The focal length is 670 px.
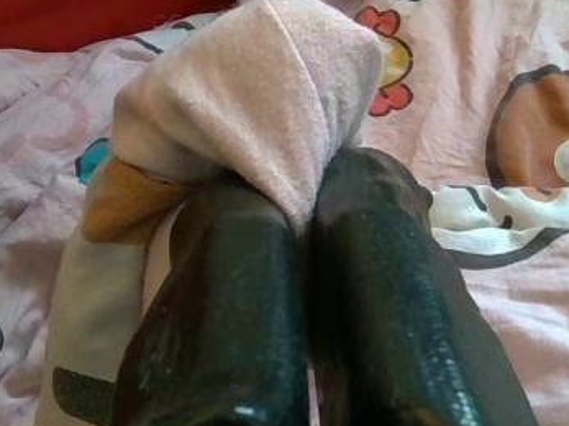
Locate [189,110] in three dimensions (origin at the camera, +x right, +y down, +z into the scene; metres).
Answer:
(-0.013, -0.014, 0.087)

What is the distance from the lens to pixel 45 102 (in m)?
0.49

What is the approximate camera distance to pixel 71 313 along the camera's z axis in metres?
0.12

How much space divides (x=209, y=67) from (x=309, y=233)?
27 millimetres

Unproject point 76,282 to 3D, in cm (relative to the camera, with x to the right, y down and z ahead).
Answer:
(-3.8, 1.2, 11.8)

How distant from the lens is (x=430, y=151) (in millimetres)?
514

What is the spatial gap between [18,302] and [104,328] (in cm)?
33.6

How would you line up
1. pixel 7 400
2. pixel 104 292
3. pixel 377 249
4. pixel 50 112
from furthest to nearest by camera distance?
pixel 50 112 > pixel 7 400 > pixel 104 292 > pixel 377 249

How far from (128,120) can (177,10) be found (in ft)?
2.13

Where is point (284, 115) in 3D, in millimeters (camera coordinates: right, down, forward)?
(0, -13, 84)

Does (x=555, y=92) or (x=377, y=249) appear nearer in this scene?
(x=377, y=249)

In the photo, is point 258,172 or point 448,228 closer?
point 258,172

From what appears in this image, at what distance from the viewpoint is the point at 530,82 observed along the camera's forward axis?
544mm

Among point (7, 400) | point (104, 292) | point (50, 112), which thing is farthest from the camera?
point (50, 112)

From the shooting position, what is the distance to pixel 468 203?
45.5cm

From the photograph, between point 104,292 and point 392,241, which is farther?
point 104,292

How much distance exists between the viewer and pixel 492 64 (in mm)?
568

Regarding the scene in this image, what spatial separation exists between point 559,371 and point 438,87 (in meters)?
0.29

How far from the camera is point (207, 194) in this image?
88mm

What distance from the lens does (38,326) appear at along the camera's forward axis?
426 mm

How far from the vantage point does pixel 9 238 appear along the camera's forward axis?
42.6 cm

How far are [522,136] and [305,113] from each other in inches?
18.22

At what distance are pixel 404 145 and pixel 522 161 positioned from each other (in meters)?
0.09
